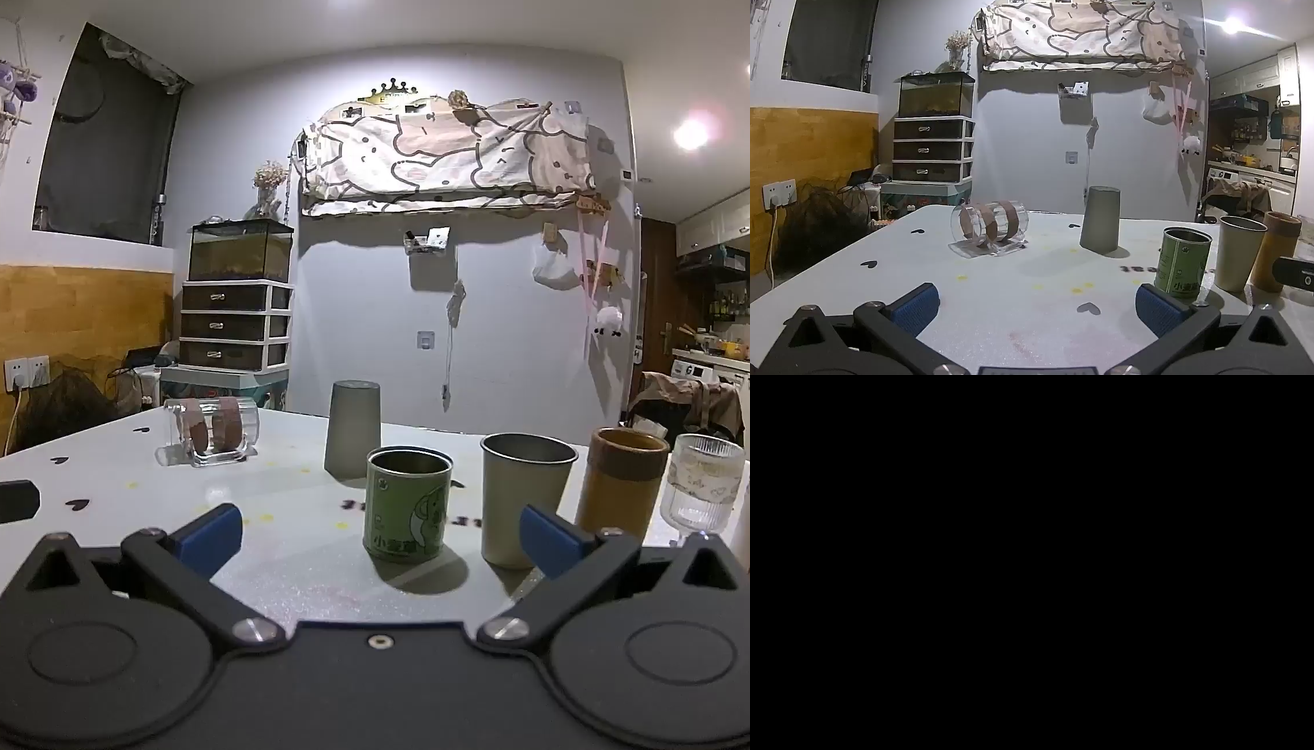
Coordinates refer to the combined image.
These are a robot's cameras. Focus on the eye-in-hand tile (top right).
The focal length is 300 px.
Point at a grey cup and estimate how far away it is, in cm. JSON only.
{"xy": [1100, 220], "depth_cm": 55.9}
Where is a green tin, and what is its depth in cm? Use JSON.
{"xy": [1184, 263], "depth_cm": 37.3}
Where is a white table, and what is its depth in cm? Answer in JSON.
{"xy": [998, 317], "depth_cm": 33.1}
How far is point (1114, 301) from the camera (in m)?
0.376
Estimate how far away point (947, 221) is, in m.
0.700
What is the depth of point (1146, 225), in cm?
75.1
